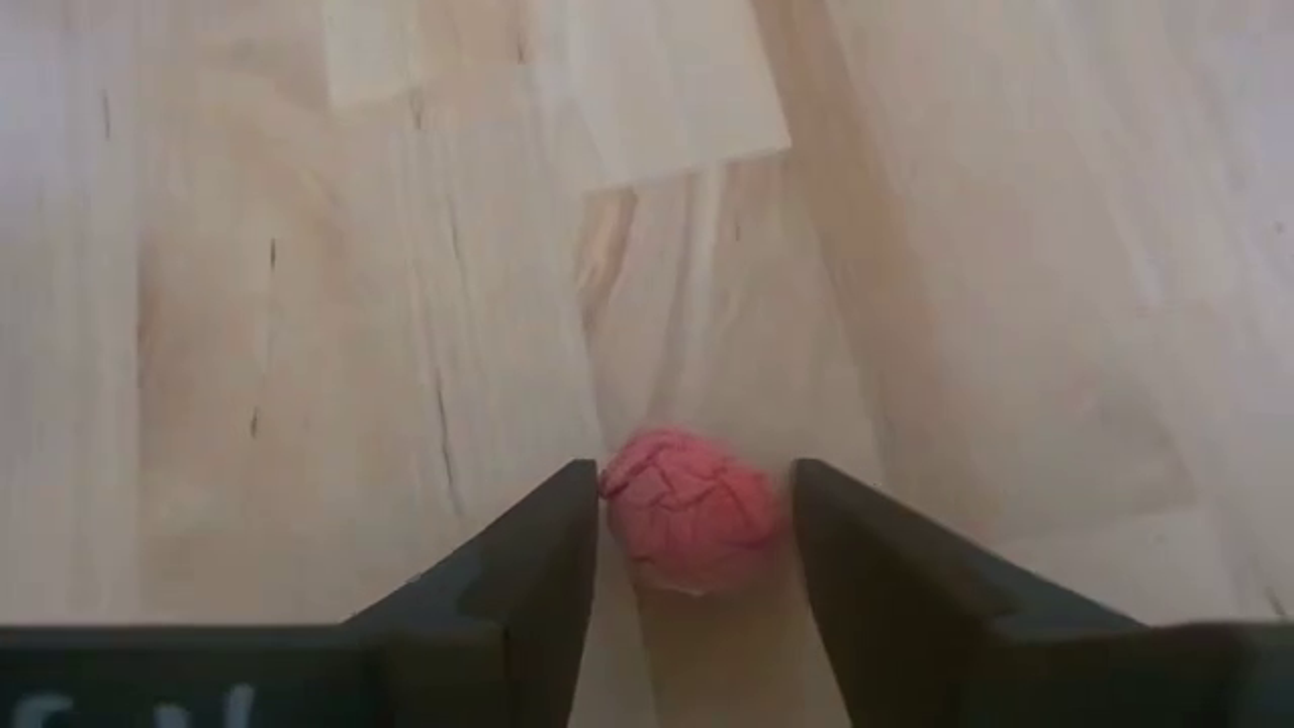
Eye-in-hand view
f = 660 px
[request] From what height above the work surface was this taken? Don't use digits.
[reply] twelve centimetres
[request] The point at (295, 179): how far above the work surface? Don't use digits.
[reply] zero centimetres
